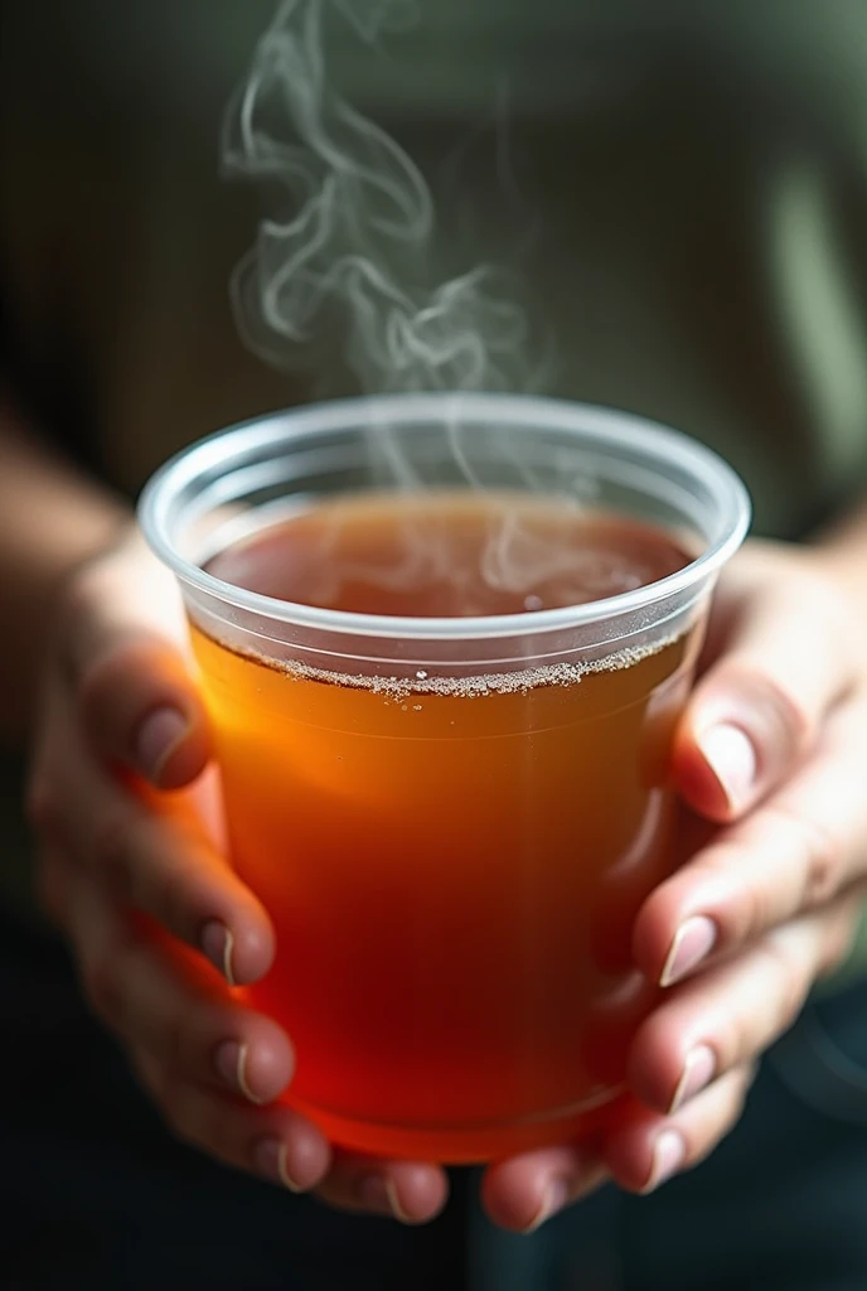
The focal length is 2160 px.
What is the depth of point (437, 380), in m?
0.394
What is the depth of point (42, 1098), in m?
0.479
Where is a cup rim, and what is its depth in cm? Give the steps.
Location: (441, 409)
Opposite edges: (143, 506), (746, 501)
Apparent size = √((746 - 143)² + (506 - 501)²) = 603 px
Physical size ≈ 9.9 cm
Depth = focal length · physical size / apparent size = 2160 · 9.9 / 603 = 35.5 cm
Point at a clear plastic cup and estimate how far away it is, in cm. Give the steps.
Location: (449, 767)
Opposite edges: (434, 395), (465, 1160)
Apparent size = √((465 - 434)² + (1160 - 395)²) = 766 px
Physical size ≈ 11.7 cm
Depth = focal length · physical size / apparent size = 2160 · 11.7 / 766 = 33.0 cm
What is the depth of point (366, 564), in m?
0.351
